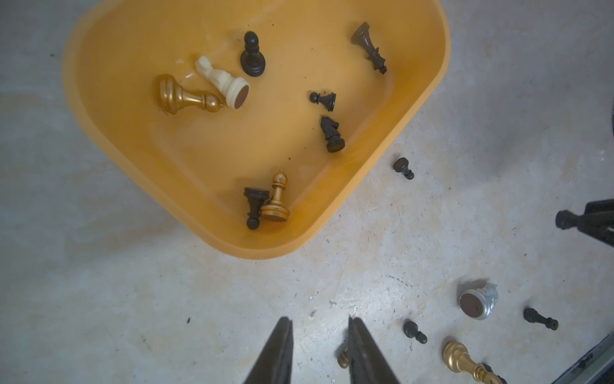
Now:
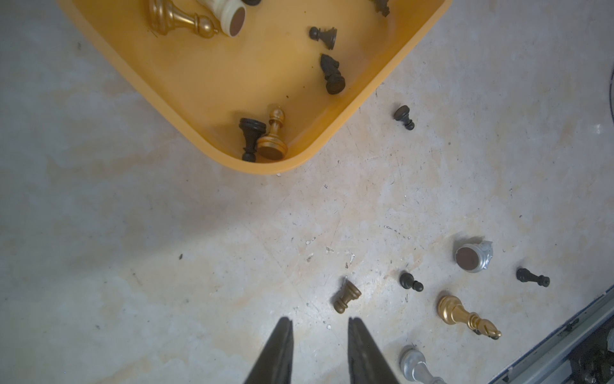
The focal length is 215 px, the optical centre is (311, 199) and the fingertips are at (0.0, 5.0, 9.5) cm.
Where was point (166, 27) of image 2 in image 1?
[175, 108]
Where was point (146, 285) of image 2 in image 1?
[156, 350]
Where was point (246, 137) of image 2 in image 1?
[250, 204]
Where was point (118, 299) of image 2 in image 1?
[129, 366]
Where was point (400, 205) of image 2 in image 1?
[402, 254]
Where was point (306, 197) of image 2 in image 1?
[308, 253]
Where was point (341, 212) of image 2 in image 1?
[343, 264]
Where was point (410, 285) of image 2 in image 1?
[414, 335]
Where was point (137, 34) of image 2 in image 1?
[149, 116]
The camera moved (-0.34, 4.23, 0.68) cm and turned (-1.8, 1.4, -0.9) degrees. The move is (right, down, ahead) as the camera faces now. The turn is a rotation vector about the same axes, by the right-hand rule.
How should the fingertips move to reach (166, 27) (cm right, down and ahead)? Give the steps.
Same point in image 1: (175, 108)
Lens distortion: small
Corrected for the turn = (175, 108) rotated by (1.8, -1.4, 0.9) degrees = (167, 96)
Disparity in y = 96 - 27 = 69 px
Pixels from centre = 96 - 199 = -103 px
Depth = (focal length * move down - pixels from centre * move ahead) / disparity = (215 * 4.23 - (-103) * 0.68) / 69 = (909.45 - (-70.04)) / 69 = 979.49 / 69 = 14.2 cm
Right of the camera ≈ -9.6 cm
Down from the camera ≈ -10.6 cm
Offset = (right, down, depth) - fingertips = (-9.6, -10.6, 14.2) - (0.0, 5.0, 9.5) = (-9.6, -15.6, 4.7) cm
Between the fingers? no
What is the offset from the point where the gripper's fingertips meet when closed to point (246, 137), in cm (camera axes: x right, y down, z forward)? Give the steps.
Same point in image 1: (250, 204)
Lens distortion: small, but non-square pixels can throw off triangulation
Depth by eye ≈ 17.1 cm
Right of the camera ≈ -5.2 cm
Down from the camera ≈ -4.6 cm
Offset = (right, down, depth) - fingertips = (-5.2, -4.6, 17.1) - (0.0, 5.0, 9.5) = (-5.2, -9.6, 7.6) cm
Between the fingers? no
